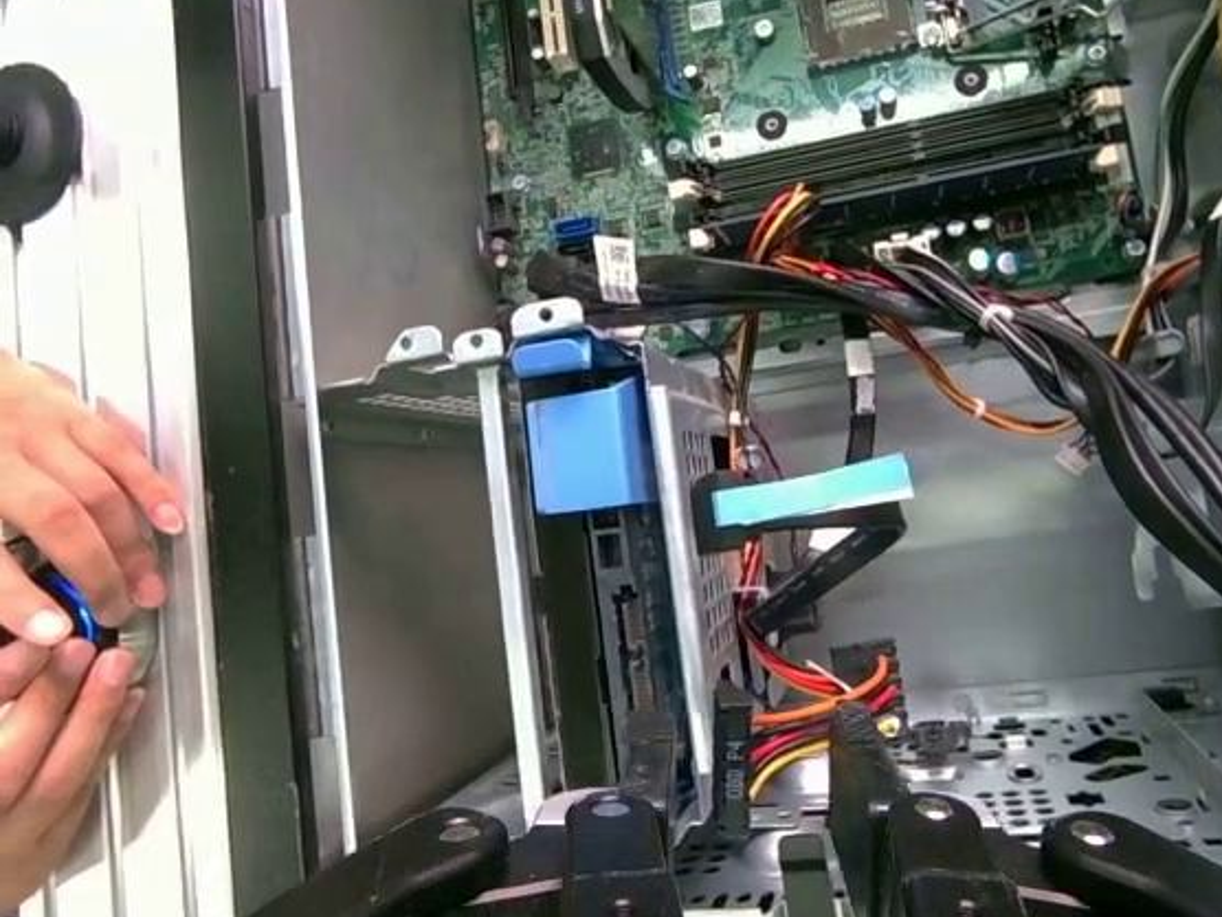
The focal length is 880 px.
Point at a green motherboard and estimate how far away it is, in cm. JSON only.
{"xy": [818, 23], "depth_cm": 33.3}
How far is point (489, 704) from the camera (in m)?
0.293
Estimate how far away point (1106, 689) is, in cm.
30.4
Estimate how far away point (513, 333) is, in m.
0.200
